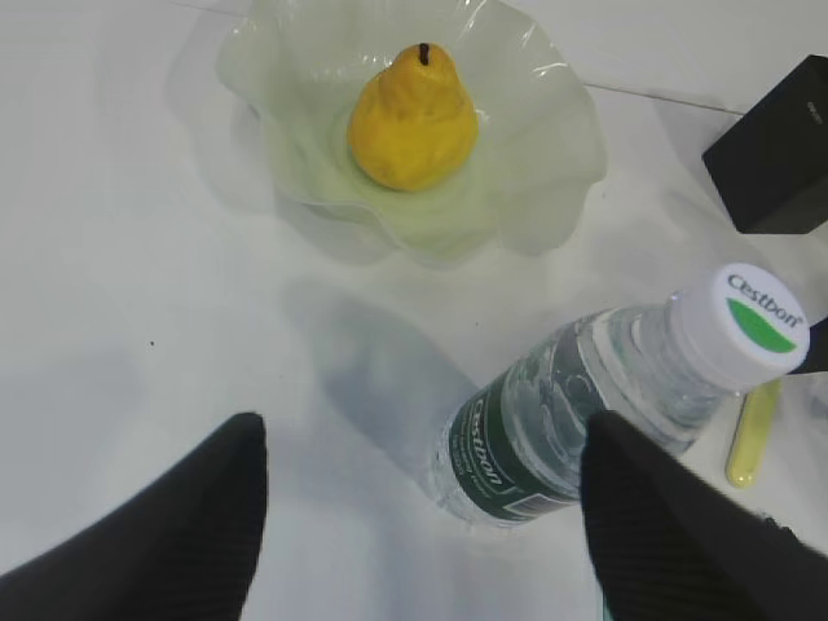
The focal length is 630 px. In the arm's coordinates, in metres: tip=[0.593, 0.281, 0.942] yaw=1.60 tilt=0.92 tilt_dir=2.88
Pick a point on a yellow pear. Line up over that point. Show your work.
Yellow pear: at (412, 118)
Going straight down, the gripper lands at: (267, 557)
Error right in the picture: about 0.039 m
Error up in the picture: about 0.206 m
Picture right, in the arm's axes = (cos(yaw), sin(yaw)) = (cos(1.60), sin(1.60)) = (-0.029, 1.000)
Picture up, in the arm's axes = (-sin(yaw), cos(yaw)) = (-1.000, -0.029)
Move = error right * picture right + error up * picture up = 0.039 * (-0.029, 1.000) + 0.206 * (-1.000, -0.029) = (-0.207, 0.033) m
Target = tip + move = (0.593, 0.281) + (-0.207, 0.033) = (0.386, 0.314) m
Distance to move = sqrt((-0.207)^2 + 0.033^2) = 0.210 m
Already lined up (within 0.02 m)? 0.210 >= 0.02, so no
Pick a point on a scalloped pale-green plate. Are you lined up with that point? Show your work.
Scalloped pale-green plate: at (544, 167)
Going straight down, the gripper lands at: (267, 557)
Error right in the picture: about 0.140 m
Error up in the picture: about 0.231 m
Picture right, in the arm's axes = (cos(yaw), sin(yaw)) = (cos(1.60), sin(1.60)) = (-0.029, 1.000)
Picture up, in the arm's axes = (-sin(yaw), cos(yaw)) = (-1.000, -0.029)
Move = error right * picture right + error up * picture up = 0.140 * (-0.029, 1.000) + 0.231 * (-1.000, -0.029) = (-0.235, 0.133) m
Target = tip + move = (0.593, 0.281) + (-0.235, 0.133) = (0.358, 0.414) m
Distance to move = sqrt((-0.235)^2 + 0.133^2) = 0.270 m
Lined up (within 0.02 m)? 0.270 >= 0.02, so no
